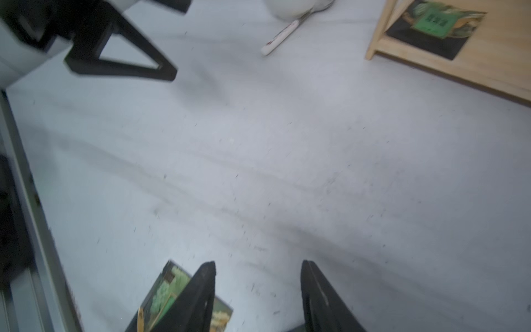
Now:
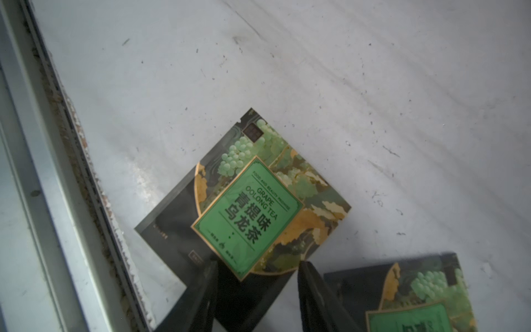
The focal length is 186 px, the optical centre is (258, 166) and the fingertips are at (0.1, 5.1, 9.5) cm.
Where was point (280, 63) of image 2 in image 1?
[182, 216]
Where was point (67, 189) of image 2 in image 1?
out of view
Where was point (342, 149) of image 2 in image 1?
[227, 260]
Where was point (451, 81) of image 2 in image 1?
[297, 175]
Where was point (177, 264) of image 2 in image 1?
out of view
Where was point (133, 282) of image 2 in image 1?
out of view
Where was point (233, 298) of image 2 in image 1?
out of view
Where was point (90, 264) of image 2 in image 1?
out of view
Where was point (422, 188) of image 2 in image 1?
[288, 269]
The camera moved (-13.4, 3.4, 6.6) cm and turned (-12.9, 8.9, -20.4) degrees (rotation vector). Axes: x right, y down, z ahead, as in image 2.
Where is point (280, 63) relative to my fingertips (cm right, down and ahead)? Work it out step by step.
In image 1: (182, 216)
Lens distortion: small
With the camera's turn undone = (182, 216) rotated by (12.9, -8.9, 20.4) degrees = (142, 140)
Disparity in x = 142 − 280 = -138 px
Pixels from centre = 142 − 258 = -116 px
Depth = (focal length × move right − pixels from centre × move ahead) ÷ disparity = (186 × (-13.4) − (-116) × 6.6) ÷ (-138) = (-2492.4 − (-765.6)) ÷ (-138) = -1726.8 ÷ (-138) = 12.5 cm
Right of the camera ≈ 1.5 cm
Down from the camera ≈ -6.5 cm
From the fingertips = (right, down, depth) − fingertips = (1.5, -6.5, 12.5) − (0.1, 5.1, 9.5) = (1.4, -11.6, 3.0) cm
Would closing now pinch that exact spot? no
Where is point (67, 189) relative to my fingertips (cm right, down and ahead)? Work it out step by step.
In image 1: out of view, so can't triangulate
Estimated depth ≈ 9.8 cm
Right of the camera = (x − centre x) × depth ÷ focal length = (67 − 258) × 9.8 ÷ 186 = -10.1 cm
Down from the camera = (y − centre y) × depth ÷ focal length = (189 − 166) × 9.8 ÷ 186 = 1.2 cm
From the fingertips = (right, down, depth) − fingertips = (-10.1, 1.2, 9.8) − (0.1, 5.1, 9.5) = (-10.2, -3.9, 0.3) cm
Would closing now pinch that exact spot? no
